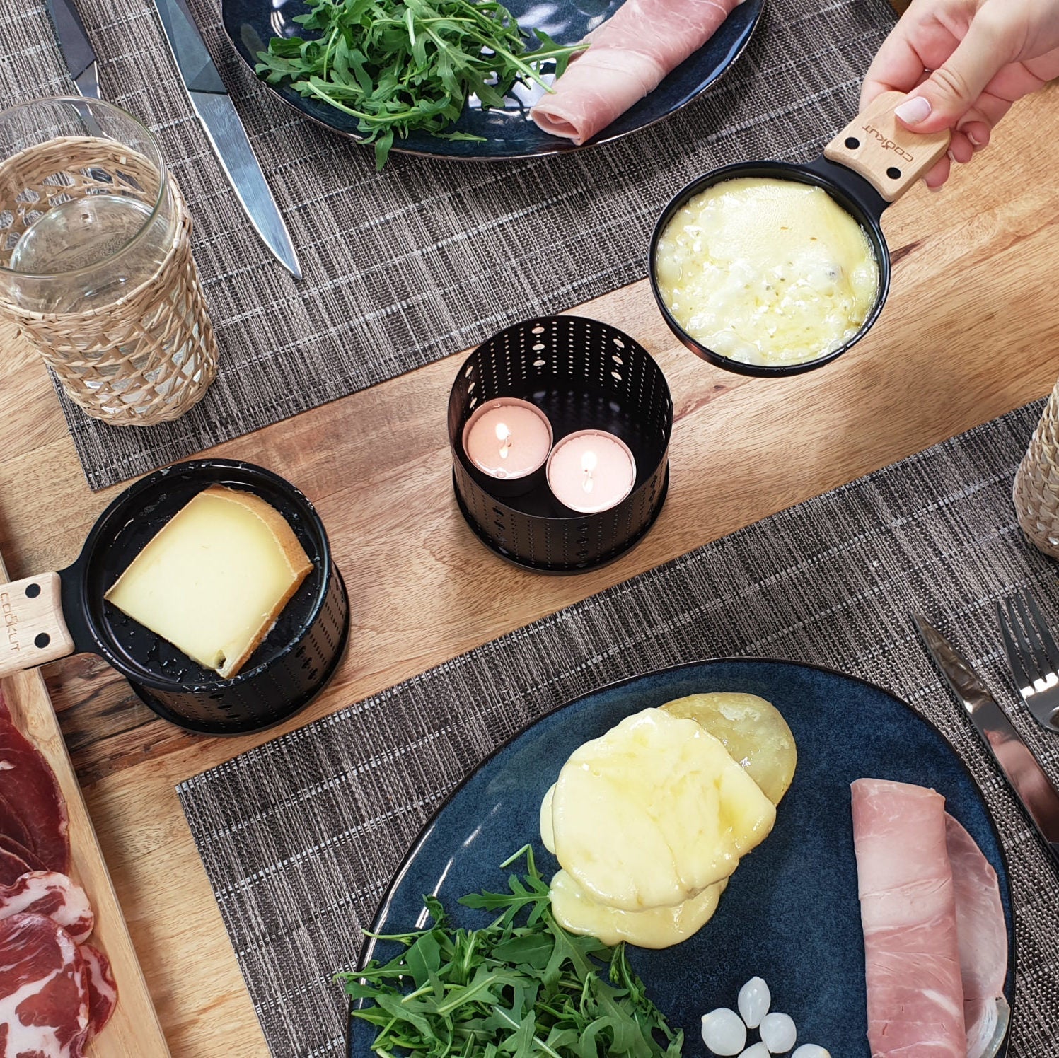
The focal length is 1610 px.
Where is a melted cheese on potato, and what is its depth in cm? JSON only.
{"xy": [654, 812], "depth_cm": 61.6}
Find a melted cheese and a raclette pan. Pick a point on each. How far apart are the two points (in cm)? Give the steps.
Melted cheese: pixel (767, 270), depth: about 67.4 cm
Raclette pan: pixel (850, 183), depth: about 67.6 cm
Difference across the image: about 5.1 cm
Depth difference = 67.6 - 67.4 = 0.2 cm
Distance = sqrt(difference across the image^2 + depth difference^2) = sqrt(5.1^2 + 0.2^2) = 5.1 cm
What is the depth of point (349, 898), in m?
0.660
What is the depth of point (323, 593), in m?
0.643
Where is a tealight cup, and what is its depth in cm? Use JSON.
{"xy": [508, 444], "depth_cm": 70.0}
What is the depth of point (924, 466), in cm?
73.2
